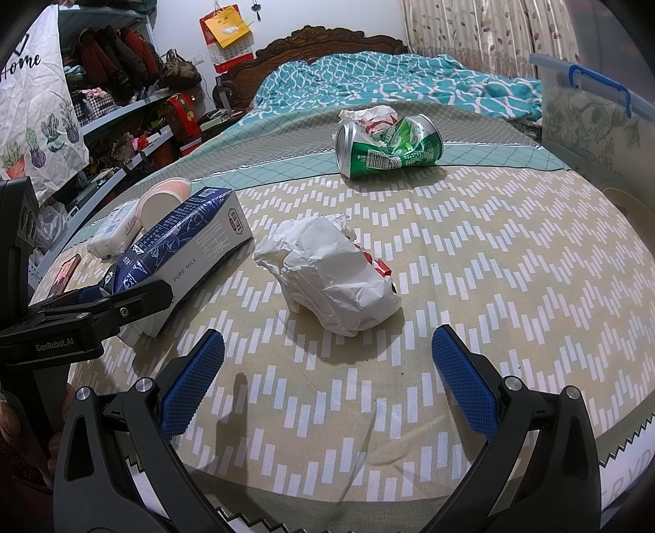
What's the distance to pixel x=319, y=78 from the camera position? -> 149.6 cm
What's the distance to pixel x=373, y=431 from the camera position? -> 9.0 cm
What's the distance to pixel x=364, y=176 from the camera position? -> 24.9 cm
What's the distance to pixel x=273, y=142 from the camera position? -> 45.5 cm
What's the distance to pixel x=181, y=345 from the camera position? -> 14.0 cm
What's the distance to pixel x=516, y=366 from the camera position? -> 9.1 cm
